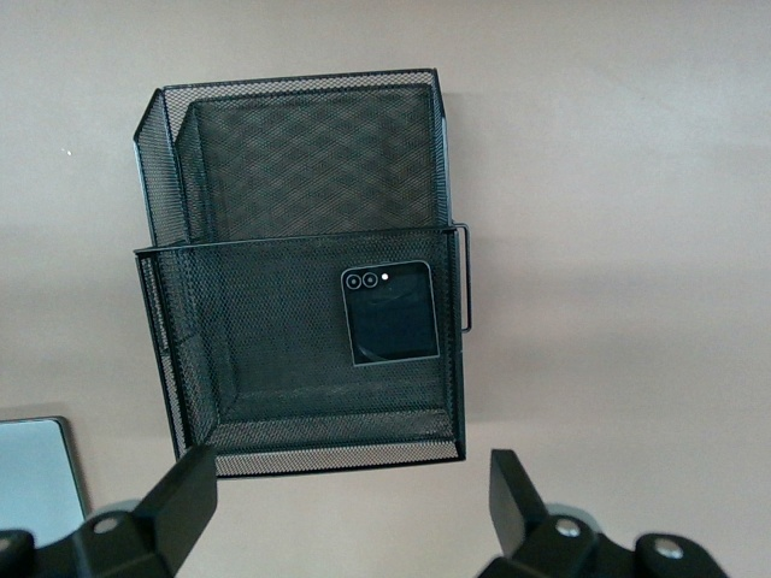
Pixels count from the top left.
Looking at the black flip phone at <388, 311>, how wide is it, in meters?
0.072 m.

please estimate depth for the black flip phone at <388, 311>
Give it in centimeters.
37.6 cm.

